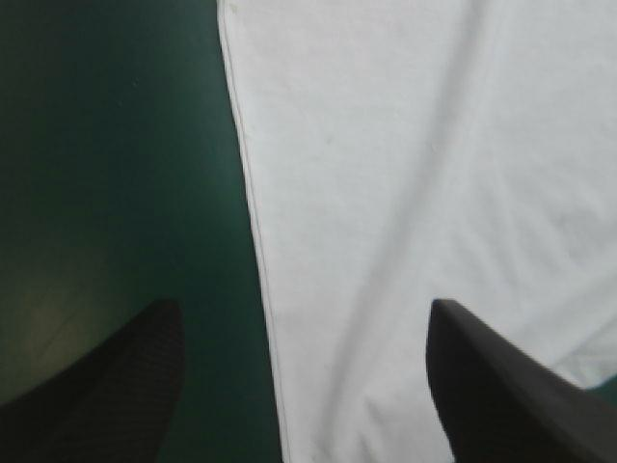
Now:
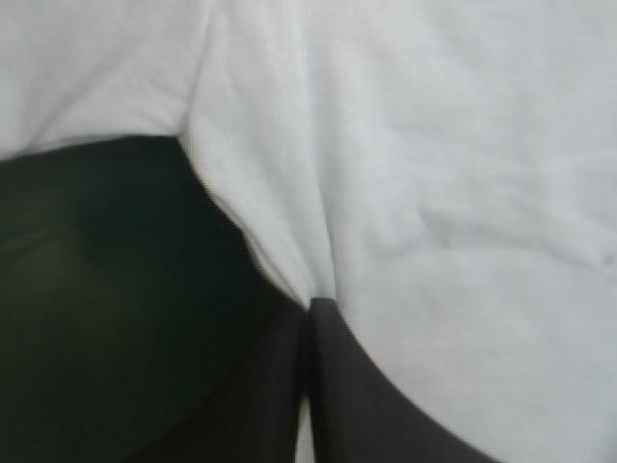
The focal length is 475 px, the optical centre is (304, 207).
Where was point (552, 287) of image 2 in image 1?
out of view
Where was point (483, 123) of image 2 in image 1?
out of view
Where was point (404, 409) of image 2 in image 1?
on the gripper
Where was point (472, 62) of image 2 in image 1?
out of view
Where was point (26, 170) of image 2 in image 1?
out of view
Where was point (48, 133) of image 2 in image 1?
out of view
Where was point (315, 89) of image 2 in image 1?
out of view
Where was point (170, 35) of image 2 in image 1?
out of view
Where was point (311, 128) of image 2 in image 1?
out of view
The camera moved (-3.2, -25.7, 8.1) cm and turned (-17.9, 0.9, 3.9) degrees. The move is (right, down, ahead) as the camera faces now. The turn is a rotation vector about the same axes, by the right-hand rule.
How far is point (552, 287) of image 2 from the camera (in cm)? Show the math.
In image 1: out of view, so can't triangulate
Estimated depth ~ 14.8 cm
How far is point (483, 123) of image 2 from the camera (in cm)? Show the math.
In image 1: out of view, so can't triangulate
Estimated depth ~ 13.1 cm
